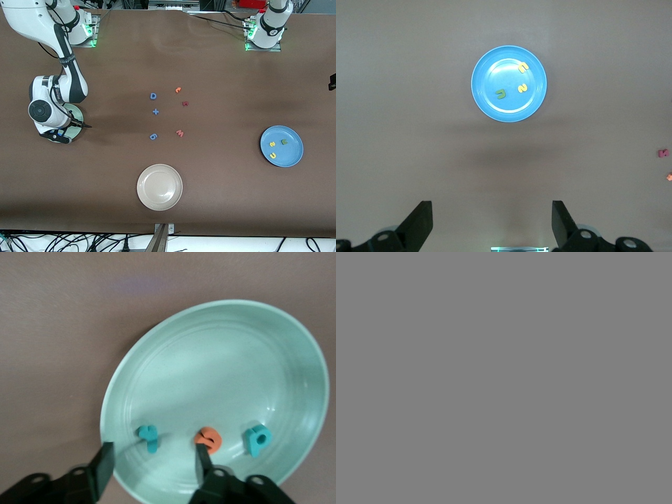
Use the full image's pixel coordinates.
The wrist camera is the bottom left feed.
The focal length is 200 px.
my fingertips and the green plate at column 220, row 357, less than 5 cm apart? No
